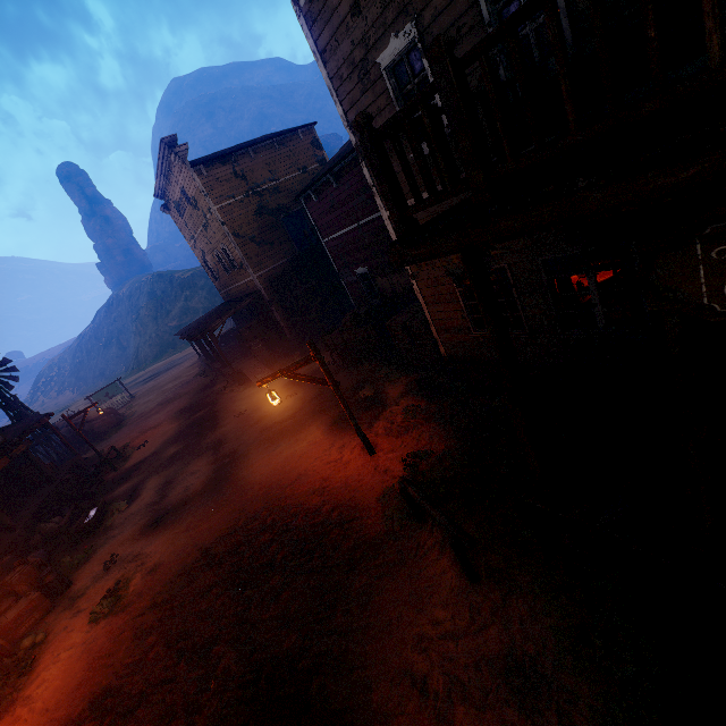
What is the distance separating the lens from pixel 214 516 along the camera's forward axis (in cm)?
1018

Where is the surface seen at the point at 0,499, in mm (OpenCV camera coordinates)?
(-16115, 6078, 16141)

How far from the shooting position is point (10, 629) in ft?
30.0

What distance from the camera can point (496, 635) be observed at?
4660 mm

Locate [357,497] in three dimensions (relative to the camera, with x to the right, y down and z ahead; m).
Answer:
(-0.11, 3.02, 8.16)

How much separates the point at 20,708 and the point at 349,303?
20.7 metres

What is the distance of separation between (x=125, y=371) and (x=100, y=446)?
46242mm

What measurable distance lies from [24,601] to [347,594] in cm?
963

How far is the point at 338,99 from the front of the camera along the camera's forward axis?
292 inches

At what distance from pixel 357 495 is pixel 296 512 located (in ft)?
5.45

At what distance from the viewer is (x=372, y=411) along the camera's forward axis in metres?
11.3

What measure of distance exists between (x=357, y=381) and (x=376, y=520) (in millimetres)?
7014

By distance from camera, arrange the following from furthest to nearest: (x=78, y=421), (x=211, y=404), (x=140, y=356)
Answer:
(x=140, y=356) > (x=78, y=421) > (x=211, y=404)

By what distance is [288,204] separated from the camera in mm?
21547

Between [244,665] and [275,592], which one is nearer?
[244,665]

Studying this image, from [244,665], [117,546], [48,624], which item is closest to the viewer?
[244,665]

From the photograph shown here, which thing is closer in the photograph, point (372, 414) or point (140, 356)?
point (372, 414)

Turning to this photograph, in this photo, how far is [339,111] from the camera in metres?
7.54

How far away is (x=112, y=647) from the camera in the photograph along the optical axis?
7574mm

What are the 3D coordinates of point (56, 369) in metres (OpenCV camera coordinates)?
(-64.40, 1.31, 76.19)

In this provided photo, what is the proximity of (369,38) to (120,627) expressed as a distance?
12.7 m

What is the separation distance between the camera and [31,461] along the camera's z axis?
1673 cm

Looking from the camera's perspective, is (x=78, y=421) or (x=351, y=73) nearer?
(x=351, y=73)
